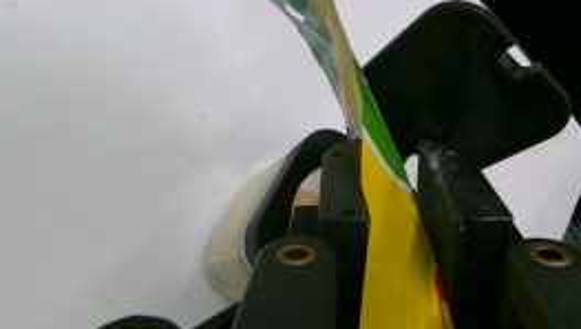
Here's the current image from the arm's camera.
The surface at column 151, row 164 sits 26.4 cm from the camera.
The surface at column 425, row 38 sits 18.0 cm from the camera.
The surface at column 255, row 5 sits 32.1 cm from the camera.
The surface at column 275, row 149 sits 29.8 cm from the camera.
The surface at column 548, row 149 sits 41.0 cm from the camera.
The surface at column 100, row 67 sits 26.8 cm from the camera.
